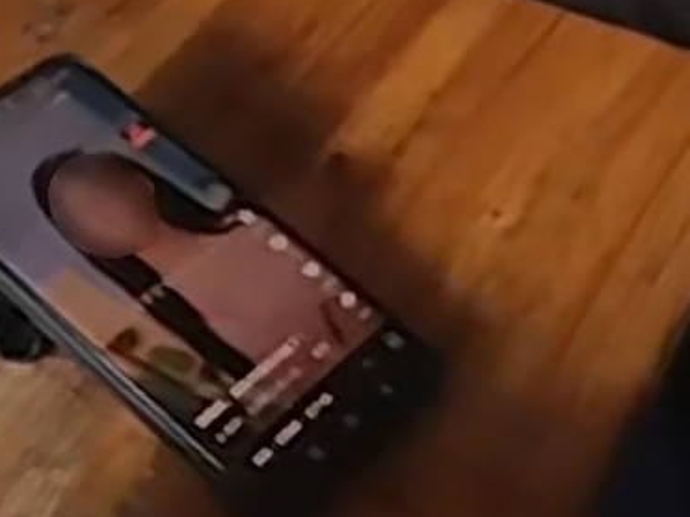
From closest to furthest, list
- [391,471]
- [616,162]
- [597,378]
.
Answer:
[391,471], [597,378], [616,162]

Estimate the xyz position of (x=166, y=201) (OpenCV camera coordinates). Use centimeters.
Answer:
(-5.5, -1.7, 44.1)

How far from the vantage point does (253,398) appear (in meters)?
0.403

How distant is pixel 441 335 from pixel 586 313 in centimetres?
5.0

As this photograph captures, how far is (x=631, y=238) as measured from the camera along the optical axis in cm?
47.4

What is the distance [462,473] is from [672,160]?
0.157 m

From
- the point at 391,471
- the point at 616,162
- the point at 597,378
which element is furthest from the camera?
the point at 616,162

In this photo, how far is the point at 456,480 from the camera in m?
0.397

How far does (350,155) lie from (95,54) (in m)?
0.110

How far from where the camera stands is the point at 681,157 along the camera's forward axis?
0.501m

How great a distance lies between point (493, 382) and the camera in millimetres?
429

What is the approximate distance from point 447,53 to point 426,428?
0.586ft

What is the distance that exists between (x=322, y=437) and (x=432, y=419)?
0.109ft

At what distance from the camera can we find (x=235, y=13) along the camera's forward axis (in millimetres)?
552

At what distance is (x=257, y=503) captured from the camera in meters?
0.387

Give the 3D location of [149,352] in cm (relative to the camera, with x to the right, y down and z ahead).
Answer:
(-5.5, 2.7, 40.6)

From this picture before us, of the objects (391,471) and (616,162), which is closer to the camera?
(391,471)

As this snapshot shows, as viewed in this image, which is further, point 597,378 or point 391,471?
point 597,378

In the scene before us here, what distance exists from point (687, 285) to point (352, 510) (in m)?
0.143

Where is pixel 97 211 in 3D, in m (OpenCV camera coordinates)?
(-0.075, -0.014, 0.429)

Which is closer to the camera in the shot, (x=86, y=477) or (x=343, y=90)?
(x=86, y=477)

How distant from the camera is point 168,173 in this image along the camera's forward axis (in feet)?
1.467

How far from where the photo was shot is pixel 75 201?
1.413ft
